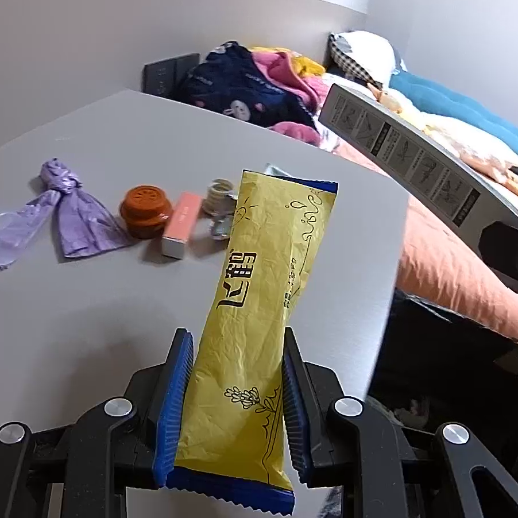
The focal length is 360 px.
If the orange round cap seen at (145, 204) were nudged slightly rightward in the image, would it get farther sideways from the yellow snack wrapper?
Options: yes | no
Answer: no
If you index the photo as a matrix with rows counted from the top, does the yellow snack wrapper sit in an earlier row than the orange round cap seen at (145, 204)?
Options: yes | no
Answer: no
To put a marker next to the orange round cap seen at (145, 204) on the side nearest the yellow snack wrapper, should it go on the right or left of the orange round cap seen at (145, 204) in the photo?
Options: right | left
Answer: right
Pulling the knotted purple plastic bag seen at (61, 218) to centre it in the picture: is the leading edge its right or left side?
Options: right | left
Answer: right
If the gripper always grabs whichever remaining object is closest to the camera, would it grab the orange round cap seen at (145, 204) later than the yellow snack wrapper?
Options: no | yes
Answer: yes
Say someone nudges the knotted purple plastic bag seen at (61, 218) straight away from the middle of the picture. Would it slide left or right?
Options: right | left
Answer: left
